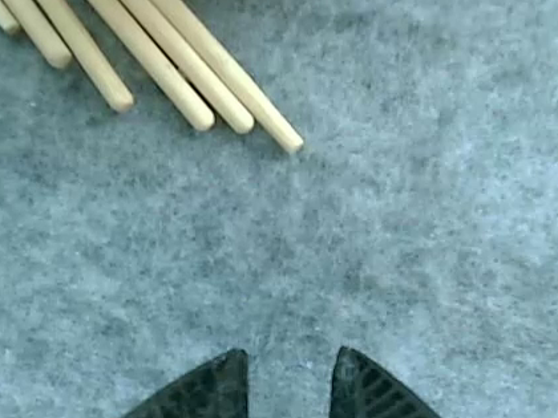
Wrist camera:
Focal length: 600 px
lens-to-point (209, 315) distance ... 137 mm.
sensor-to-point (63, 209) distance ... 141 mm.
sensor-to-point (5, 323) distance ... 135 mm.
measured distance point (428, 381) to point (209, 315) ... 53 mm.
